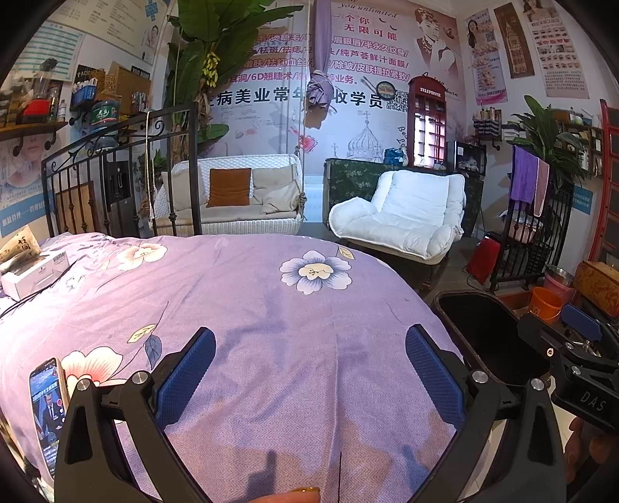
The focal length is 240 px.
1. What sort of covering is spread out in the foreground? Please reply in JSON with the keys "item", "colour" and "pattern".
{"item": "cloth cover", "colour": "light purple", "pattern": "large flowers"}
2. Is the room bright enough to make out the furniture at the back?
Yes, it's well lit
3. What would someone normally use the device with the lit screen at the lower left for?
Calls, messages and watching videos
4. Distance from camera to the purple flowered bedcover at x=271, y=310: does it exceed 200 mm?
yes
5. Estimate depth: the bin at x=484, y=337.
The camera is 455 mm from the bin at x=484, y=337.
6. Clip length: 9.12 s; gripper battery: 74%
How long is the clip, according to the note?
9.12 s
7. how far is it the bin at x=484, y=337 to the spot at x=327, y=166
roughly 2277 mm
